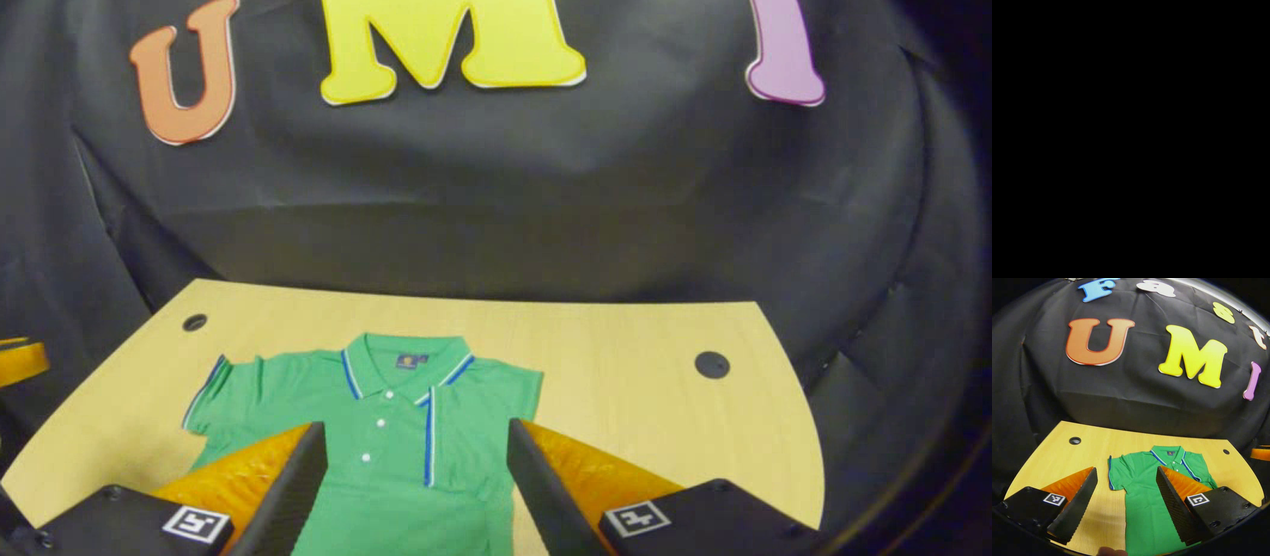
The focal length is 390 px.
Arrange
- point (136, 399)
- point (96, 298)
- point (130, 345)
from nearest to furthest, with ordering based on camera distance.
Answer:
point (136, 399), point (130, 345), point (96, 298)

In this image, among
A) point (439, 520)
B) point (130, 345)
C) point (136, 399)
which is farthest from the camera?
point (130, 345)

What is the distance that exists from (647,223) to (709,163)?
0.13 m

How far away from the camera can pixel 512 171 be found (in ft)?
1.54

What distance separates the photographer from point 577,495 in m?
0.09

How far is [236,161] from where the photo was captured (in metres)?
0.48

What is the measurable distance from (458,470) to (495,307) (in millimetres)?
304

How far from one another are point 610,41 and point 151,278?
3.319ft

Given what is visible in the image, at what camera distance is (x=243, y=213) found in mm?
537

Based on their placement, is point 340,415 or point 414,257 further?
point 414,257

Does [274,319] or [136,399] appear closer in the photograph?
[136,399]

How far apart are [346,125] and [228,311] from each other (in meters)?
0.44

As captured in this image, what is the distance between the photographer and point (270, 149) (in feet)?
1.55

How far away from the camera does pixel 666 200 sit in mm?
473

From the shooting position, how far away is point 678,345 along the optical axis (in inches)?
19.57

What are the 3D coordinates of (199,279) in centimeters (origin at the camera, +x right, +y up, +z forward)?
(-63.4, -1.1, 65.4)

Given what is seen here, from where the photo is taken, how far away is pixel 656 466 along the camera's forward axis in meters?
0.34

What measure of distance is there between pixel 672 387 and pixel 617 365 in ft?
0.28

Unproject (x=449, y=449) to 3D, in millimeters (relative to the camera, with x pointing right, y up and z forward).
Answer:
(-40, -203, 364)

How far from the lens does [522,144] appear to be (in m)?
0.45

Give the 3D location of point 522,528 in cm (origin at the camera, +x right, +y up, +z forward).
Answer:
(4.1, -25.9, 28.3)

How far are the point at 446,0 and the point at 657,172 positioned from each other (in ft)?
1.16

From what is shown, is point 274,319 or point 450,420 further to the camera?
point 274,319
